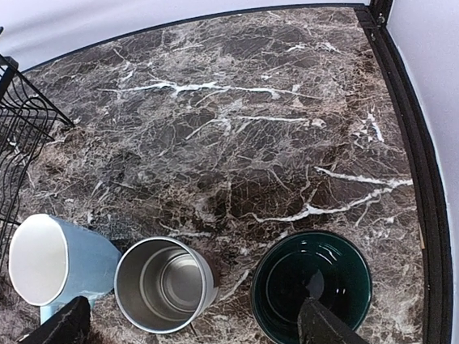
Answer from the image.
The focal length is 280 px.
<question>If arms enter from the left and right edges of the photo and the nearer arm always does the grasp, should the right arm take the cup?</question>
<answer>no</answer>
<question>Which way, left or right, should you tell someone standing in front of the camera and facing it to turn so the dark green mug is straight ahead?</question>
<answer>left</answer>
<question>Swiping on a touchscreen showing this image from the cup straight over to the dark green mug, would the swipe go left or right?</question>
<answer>right</answer>
